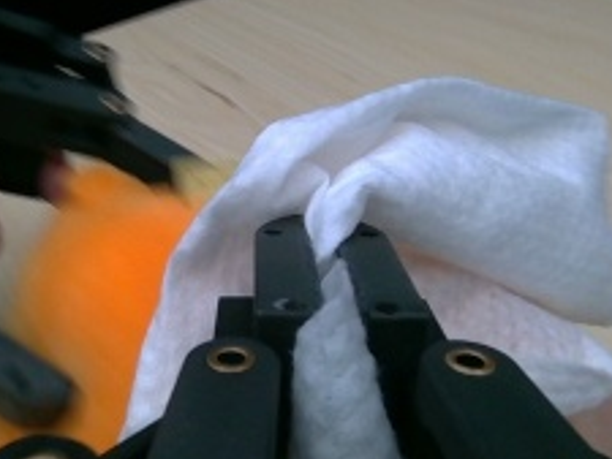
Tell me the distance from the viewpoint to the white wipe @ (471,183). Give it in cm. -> It's 10.6cm away.
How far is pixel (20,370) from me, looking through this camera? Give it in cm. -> The depth is 9.9cm.
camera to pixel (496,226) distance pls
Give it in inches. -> Close to 4.3in.
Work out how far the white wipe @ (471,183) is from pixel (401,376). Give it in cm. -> Close to 4.3cm.
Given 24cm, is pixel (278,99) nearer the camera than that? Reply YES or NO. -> NO
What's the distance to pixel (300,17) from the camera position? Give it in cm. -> Roughly 50.2cm.
